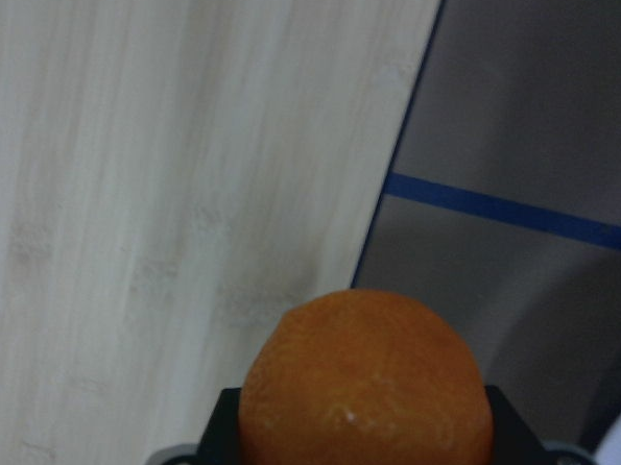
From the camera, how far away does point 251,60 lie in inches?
7.52

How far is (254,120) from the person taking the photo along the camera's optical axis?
0.196 m

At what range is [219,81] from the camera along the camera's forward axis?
0.194m

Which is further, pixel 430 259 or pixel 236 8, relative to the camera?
pixel 430 259

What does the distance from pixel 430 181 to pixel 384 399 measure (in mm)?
113

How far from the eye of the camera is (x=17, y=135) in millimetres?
205

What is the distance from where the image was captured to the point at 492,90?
0.193m

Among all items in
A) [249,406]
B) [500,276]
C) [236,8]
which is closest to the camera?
[249,406]

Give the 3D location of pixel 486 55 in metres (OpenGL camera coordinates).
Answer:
(0.069, 0.070, -0.190)

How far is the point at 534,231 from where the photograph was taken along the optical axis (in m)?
0.205

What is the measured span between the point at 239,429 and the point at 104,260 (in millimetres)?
123

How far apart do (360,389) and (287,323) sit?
0.111ft

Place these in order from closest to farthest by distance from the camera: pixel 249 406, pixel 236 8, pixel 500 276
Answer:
pixel 249 406
pixel 236 8
pixel 500 276

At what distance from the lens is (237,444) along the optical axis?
11.8 cm

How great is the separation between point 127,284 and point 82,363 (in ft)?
0.157

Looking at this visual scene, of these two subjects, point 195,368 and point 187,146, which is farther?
point 195,368

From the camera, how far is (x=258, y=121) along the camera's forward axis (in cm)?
19.6

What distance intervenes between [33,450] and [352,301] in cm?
20.4

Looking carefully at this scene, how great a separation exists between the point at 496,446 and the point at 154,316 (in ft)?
0.516

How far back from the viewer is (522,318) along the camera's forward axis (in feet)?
0.704

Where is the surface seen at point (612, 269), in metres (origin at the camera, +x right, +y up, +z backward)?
(0.130, -0.016, -0.206)

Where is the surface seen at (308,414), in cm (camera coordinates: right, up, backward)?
(0.0, -4.4, -11.6)

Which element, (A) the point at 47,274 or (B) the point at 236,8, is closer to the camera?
(B) the point at 236,8
